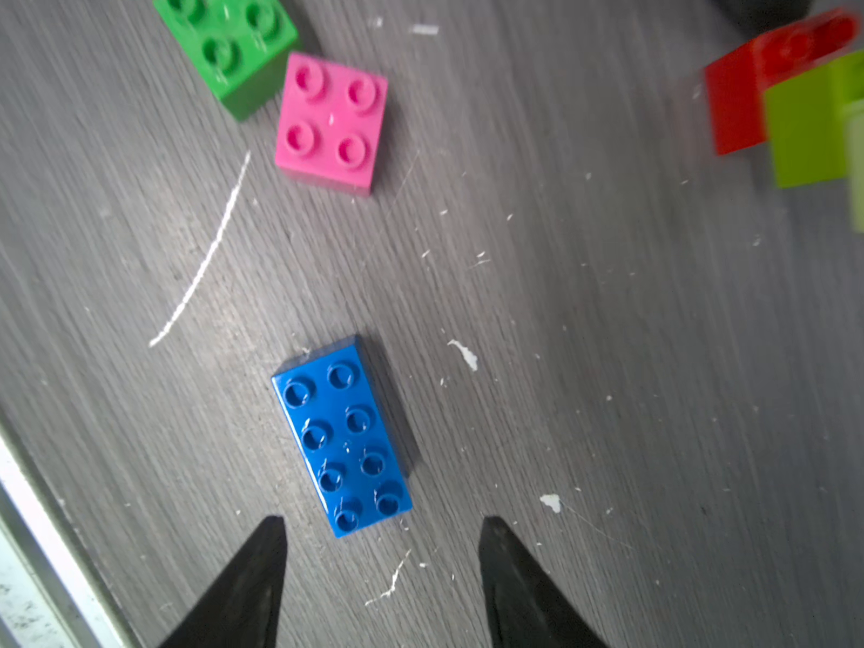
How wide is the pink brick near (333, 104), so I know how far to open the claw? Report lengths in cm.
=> 3.1 cm
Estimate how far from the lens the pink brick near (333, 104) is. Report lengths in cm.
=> 11.2 cm
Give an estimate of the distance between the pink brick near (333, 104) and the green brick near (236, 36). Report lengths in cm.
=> 3.3 cm
